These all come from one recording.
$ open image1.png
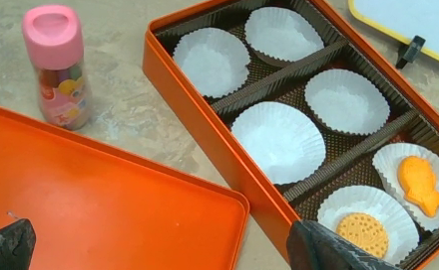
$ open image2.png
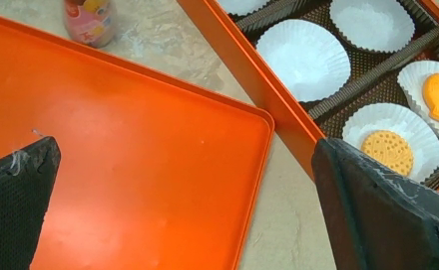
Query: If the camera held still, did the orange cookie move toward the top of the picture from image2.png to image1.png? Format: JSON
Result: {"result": "no"}
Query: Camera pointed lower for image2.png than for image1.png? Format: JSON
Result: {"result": "yes"}
